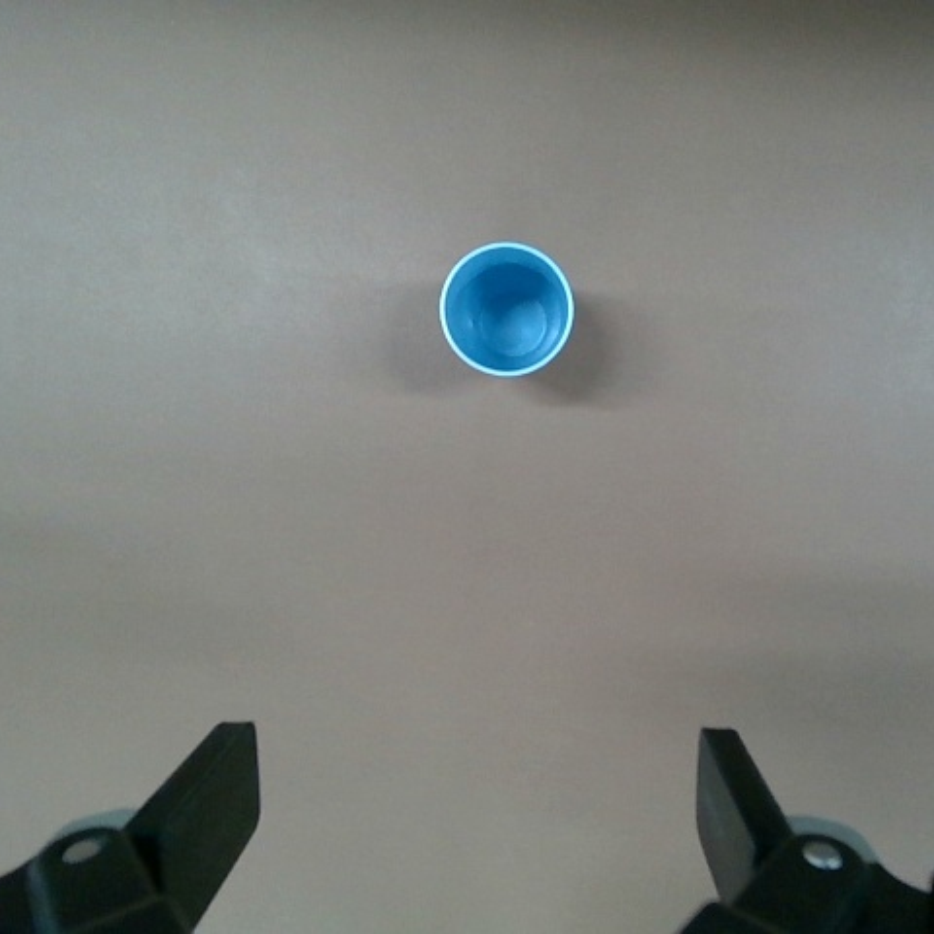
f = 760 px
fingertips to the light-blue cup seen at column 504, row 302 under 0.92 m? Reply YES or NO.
YES
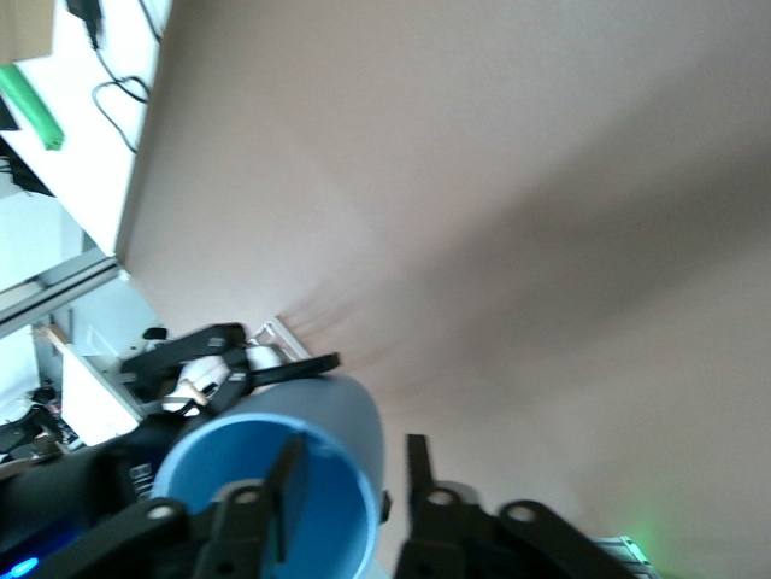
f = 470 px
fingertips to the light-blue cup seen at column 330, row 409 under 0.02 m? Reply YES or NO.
NO
